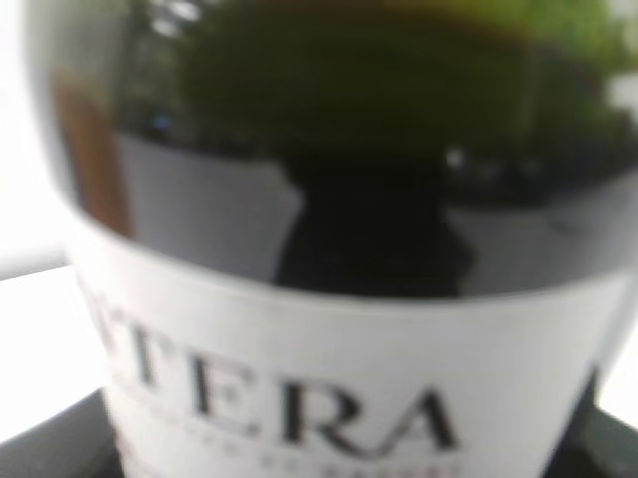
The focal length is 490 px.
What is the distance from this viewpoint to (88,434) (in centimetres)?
7.1

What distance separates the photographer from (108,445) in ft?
0.23

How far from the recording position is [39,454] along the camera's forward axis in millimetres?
65

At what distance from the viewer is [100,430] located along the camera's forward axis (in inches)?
2.85
